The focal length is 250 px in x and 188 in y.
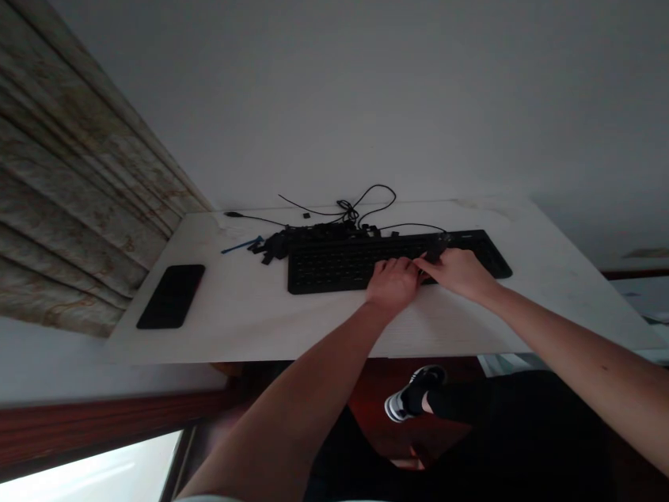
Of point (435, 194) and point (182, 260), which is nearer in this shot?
point (182, 260)

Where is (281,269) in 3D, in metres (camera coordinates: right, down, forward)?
(-0.107, 0.050, 0.506)

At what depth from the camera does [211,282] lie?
493mm

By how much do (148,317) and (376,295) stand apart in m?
0.402

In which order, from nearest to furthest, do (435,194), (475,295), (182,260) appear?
(475,295)
(182,260)
(435,194)

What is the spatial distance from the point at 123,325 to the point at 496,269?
26.84 inches

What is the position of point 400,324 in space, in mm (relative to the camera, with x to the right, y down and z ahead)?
(113, 167, 428)

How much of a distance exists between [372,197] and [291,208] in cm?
20.6

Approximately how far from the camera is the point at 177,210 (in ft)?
1.981

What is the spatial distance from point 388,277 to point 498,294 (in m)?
0.158

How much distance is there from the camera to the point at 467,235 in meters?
0.510

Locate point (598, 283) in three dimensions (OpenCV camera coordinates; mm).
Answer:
(477, 78, 442)

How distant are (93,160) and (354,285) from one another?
1.625 feet

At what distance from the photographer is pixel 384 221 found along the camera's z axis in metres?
0.568

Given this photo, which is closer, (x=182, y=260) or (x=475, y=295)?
(x=475, y=295)

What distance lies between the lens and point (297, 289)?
1.535 feet

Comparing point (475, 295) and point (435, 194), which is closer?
point (475, 295)

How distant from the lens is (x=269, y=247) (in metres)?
0.541

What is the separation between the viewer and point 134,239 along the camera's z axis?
464 mm

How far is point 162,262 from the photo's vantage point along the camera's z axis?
0.530 m

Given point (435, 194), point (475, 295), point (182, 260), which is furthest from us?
point (435, 194)

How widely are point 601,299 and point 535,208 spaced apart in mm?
282

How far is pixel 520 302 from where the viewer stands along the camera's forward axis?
307 millimetres
